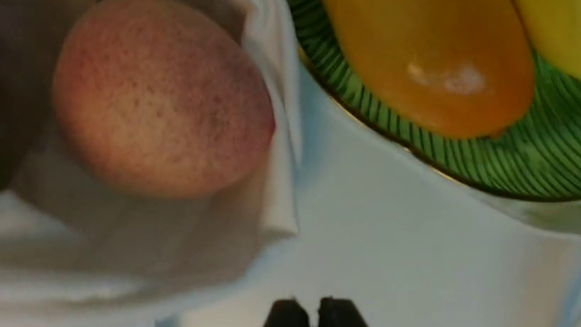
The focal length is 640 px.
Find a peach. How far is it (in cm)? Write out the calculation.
Position in the image: (160, 96)
Edge pixels: (62, 128), (253, 63)
Span in the image = sqrt((253 - 62)^2 + (128 - 63)^2) = 202 px
Actual span ≈ 6.9 cm
Depth = focal length * actual span / span in the image = 640 * 6.9 / 202 = 21.9 cm
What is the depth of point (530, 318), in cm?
29.2
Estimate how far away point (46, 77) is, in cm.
27.3
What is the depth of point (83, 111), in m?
0.21
